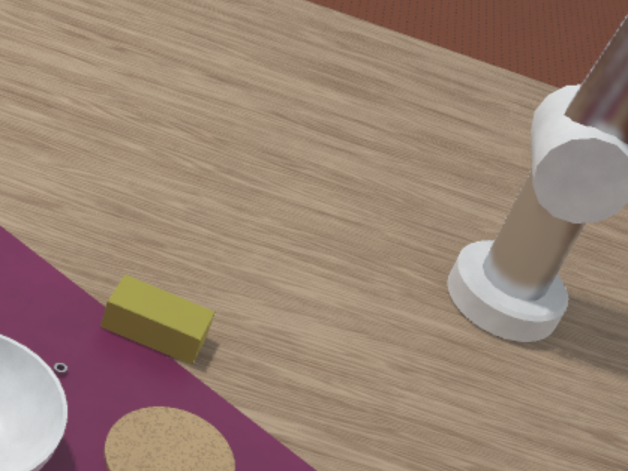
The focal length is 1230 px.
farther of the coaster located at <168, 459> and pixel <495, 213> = Pixel <495, 213>
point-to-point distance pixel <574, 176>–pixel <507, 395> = 8.1 inches
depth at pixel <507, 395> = 43.7 inches
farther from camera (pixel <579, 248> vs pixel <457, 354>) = Pixel <579, 248>
